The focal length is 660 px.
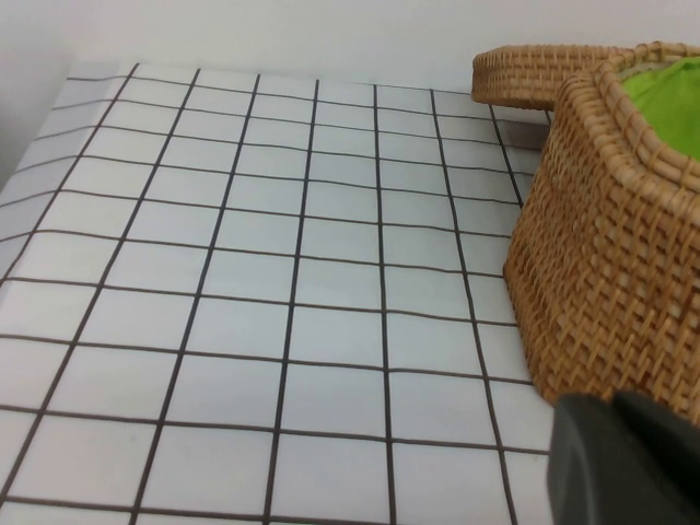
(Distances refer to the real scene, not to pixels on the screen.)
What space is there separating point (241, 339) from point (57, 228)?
0.160 meters

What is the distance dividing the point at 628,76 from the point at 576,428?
36.7cm

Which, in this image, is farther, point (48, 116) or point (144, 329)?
point (48, 116)

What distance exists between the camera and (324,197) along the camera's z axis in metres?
0.513

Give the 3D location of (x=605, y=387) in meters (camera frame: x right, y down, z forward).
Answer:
(0.131, 0.056, 0.337)

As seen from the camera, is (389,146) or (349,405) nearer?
(349,405)

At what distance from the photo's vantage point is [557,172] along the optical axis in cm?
36.5

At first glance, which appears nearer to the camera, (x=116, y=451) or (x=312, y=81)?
(x=116, y=451)

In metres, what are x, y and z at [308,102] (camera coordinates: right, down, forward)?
(-0.035, -0.167, 0.634)

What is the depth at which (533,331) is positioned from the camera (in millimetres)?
387

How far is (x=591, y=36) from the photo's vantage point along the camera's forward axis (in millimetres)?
635

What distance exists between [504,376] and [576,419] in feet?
0.985

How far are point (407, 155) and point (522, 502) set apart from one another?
333 millimetres

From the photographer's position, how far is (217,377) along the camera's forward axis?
14.27 inches

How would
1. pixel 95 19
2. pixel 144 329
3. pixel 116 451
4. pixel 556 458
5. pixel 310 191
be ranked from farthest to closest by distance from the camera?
pixel 95 19, pixel 310 191, pixel 144 329, pixel 116 451, pixel 556 458

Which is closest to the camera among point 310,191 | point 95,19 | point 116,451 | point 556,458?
point 556,458

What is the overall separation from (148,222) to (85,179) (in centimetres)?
7.0

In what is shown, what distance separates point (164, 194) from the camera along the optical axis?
0.491 metres

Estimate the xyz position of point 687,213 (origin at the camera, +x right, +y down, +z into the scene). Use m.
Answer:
(0.138, -0.026, 0.271)

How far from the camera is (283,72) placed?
654 mm

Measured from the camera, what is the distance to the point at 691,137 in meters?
0.379

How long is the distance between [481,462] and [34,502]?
21.3 cm

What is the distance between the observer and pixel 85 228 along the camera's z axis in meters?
0.450
